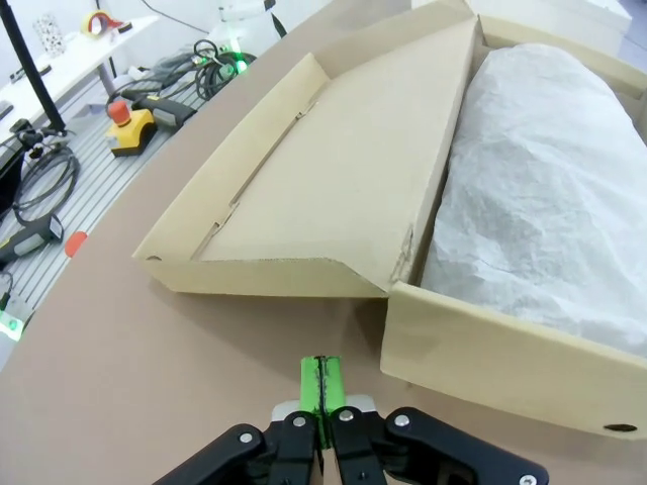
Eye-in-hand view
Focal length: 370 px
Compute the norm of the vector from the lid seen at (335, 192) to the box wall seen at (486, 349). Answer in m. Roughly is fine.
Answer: 0.13 m
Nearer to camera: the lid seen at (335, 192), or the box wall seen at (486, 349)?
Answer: The box wall
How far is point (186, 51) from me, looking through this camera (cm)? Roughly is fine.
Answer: 94 cm
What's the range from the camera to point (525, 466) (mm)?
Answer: 70 mm
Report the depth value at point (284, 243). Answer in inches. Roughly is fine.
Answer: 9 in
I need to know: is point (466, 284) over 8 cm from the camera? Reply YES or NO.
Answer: YES
